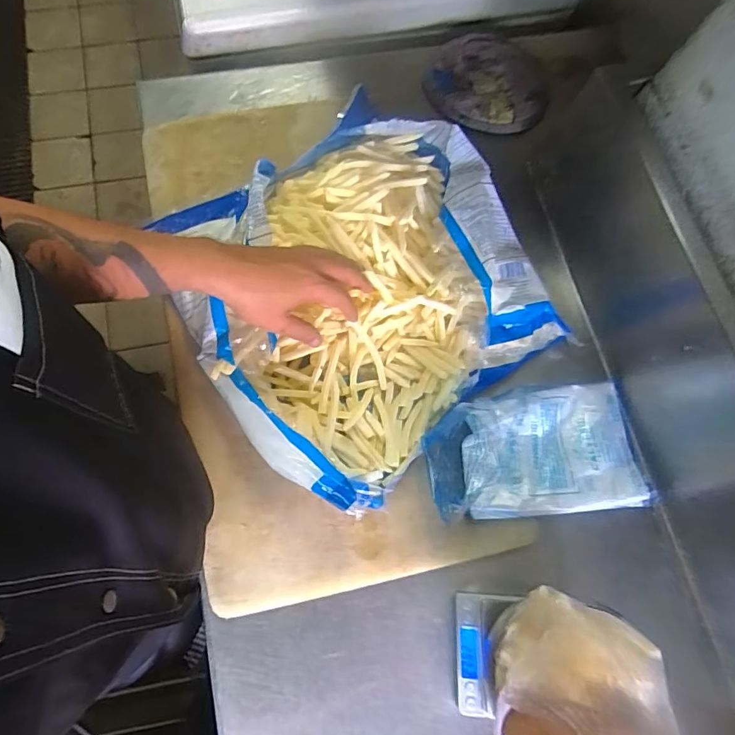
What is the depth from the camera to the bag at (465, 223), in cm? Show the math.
Edge pixels: (190, 205), (381, 506)
Actual size parallel to the image plane ≈ 39.2 cm
Size in the image = √((381 - 190)² + (506 - 205)²) = 356 px
Focal length ≈ 490 px
Depth = focal length × actual size / size in the image = 490 × 39.2 / 356 = 54.0 cm
